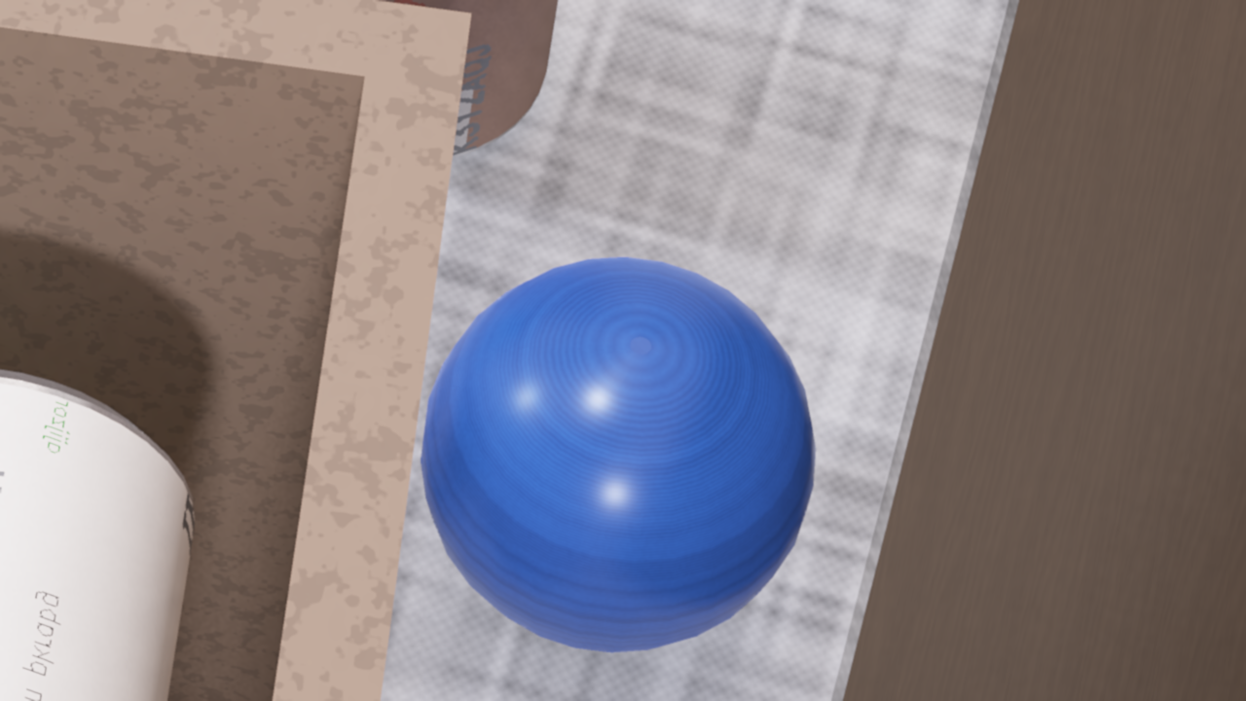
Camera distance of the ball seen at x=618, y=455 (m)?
0.73 m
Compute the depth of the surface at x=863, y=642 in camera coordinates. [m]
1.68 m
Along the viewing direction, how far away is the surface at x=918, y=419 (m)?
1.74 m
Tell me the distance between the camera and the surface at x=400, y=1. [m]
0.79 m
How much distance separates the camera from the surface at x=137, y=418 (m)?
0.64 m
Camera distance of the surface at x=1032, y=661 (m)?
1.69 m
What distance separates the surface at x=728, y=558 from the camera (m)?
0.74 m
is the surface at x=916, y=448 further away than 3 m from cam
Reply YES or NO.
NO
